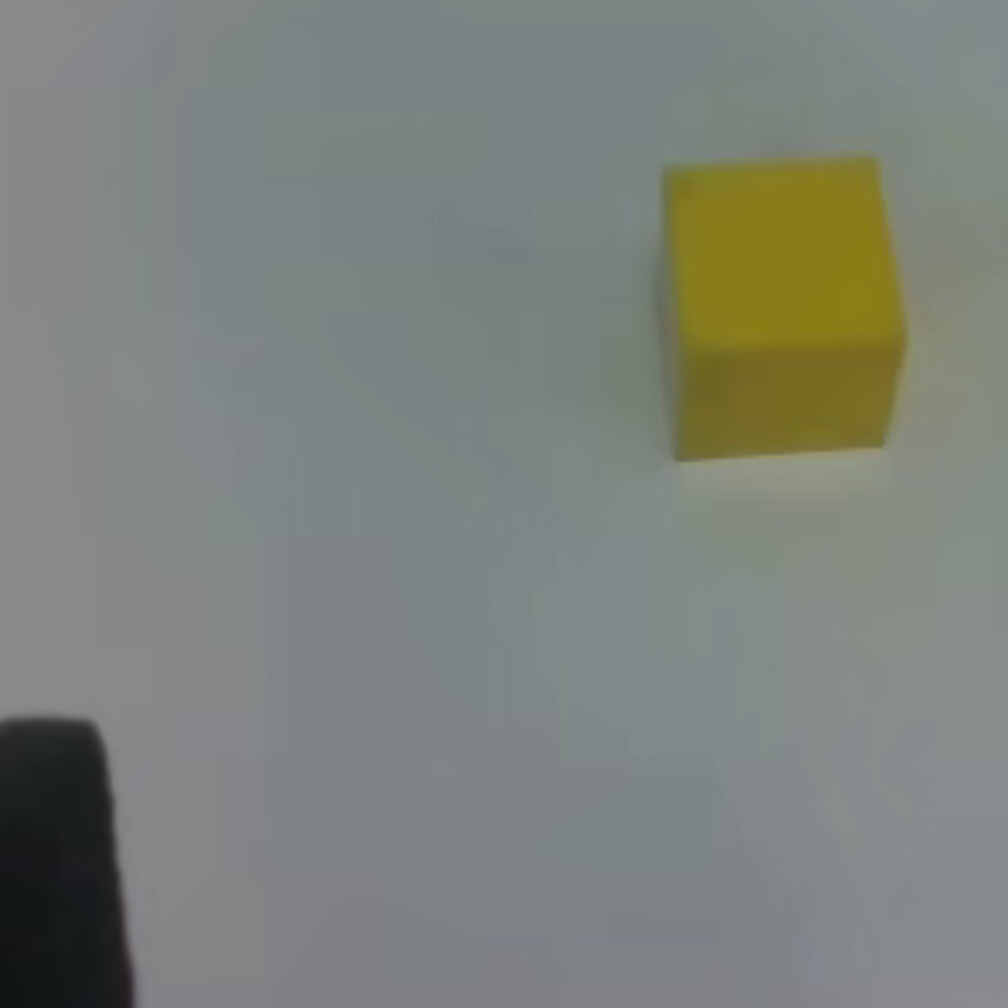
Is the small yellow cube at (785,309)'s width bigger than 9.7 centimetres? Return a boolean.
false
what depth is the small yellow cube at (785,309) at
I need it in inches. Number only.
14.2
